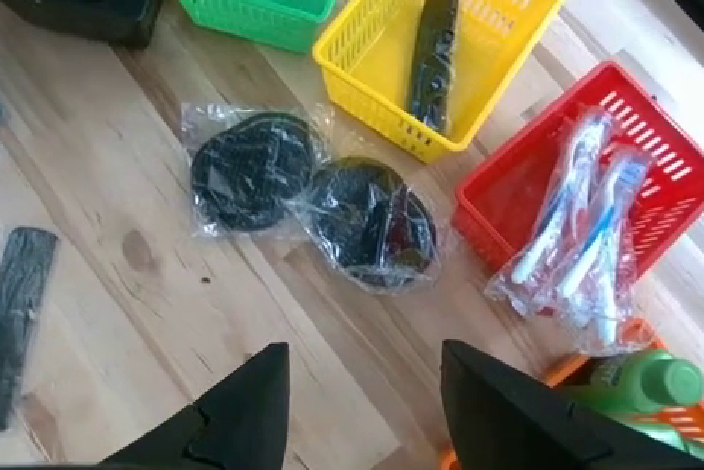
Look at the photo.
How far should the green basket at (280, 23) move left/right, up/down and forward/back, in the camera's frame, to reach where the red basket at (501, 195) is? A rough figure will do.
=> right 156 mm, down 108 mm and forward 31 mm
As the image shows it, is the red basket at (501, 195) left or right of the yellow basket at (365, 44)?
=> right
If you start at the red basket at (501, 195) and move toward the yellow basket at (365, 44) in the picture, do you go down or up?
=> up
